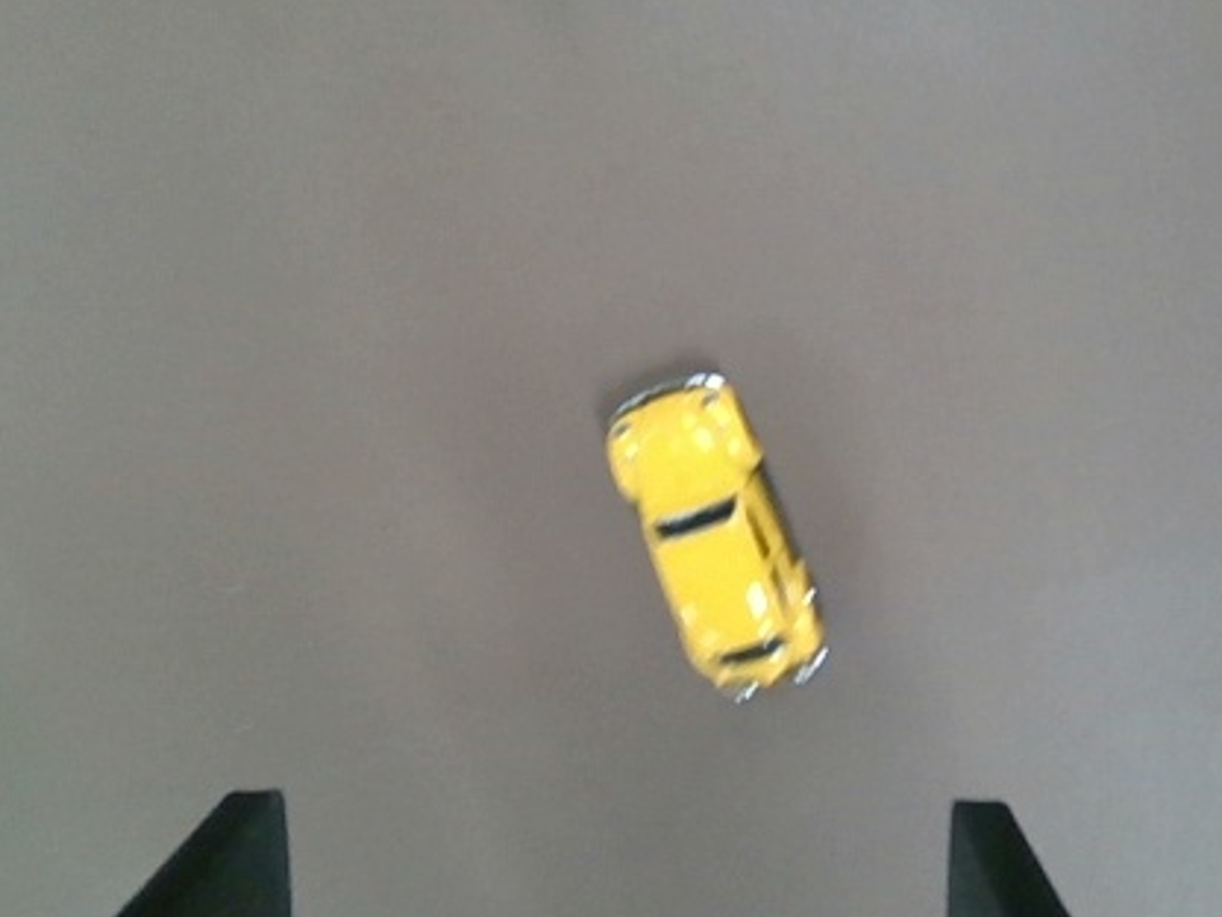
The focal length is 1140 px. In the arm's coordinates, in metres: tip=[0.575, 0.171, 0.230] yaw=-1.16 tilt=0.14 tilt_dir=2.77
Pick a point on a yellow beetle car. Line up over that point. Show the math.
Yellow beetle car: at (680, 442)
Spot straight below the gripper: (730, 452)
Error right in the image ≈ -0.017 m
Error up in the image ≈ 0.003 m
Image right, in the arm's axes = (cos(yaw), sin(yaw)) = (cos(-1.16), sin(-1.16)) = (0.399, -0.917)
Image up, in the arm's axes = (-sin(yaw), cos(yaw)) = (0.917, 0.399)
Move = error right × image right + error up × image up = -0.017 × (0.399, -0.917) + 0.003 × (0.917, 0.399) = (-0.004, 0.017) m
New position = tip + move = (0.575, 0.171) + (-0.004, 0.017) = (0.571, 0.188) m
Distance to move = √((-0.004)² + 0.017²) = 0.017 m
Already lined up (within 0.02 m)? 0.017 < 0.02, so yes
